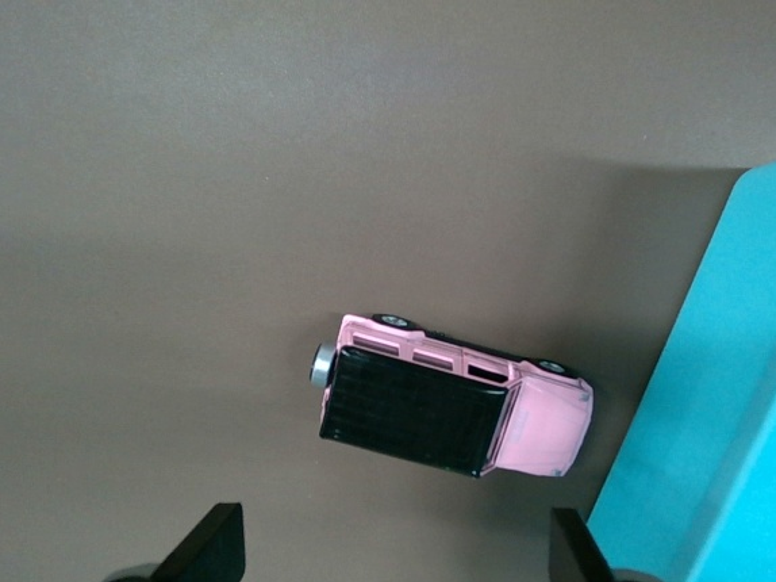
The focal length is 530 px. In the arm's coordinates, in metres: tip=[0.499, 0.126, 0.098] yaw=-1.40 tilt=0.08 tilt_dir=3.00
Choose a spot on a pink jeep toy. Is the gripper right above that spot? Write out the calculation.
Pink jeep toy: at (413, 393)
Going straight down, the gripper lands at: (412, 440)
Gap right in the picture ≈ 0.001 m
Gap up in the picture ≈ 0.021 m
Picture right, in the arm's axes = (cos(yaw), sin(yaw)) = (cos(-1.40), sin(-1.40)) = (0.170, -0.985)
Picture up, in the arm's axes = (-sin(yaw), cos(yaw)) = (0.985, 0.170)
Move = gap right · picture right + gap up · picture up = 0.001 · (0.170, -0.985) + 0.021 · (0.985, 0.170) = (0.021, 0.003) m
Target = tip + move = (0.499, 0.126) + (0.021, 0.003) = (0.520, 0.129) m
Length of the move = √(0.021² + 0.003²) = 0.021 m
Lined up (within 0.02 m)? 0.021 ≥ 0.02, so no
